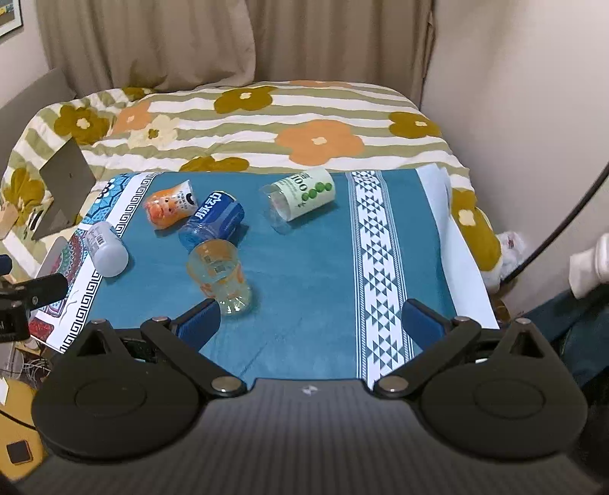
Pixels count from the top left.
Q: The blue cup seen at (213, 221) — how long is it (inches)? A rough figure will do. Number only.
A: 4
Q: If you measured the white-green cup seen at (301, 194) with a tape, what would you get along its longest side (inches)? A rough figure will do. Number only.
A: 5
Q: What's the z-distance of the orange pig-print cup seen at (169, 208) from the camera (inches)? A rough figure will do. Number only.
A: 16
Q: Calculate the distance from the white labelled cup seen at (105, 249) to the blue cloth seen at (312, 267). (in inches) A rough figure will do. Number only.
A: 12
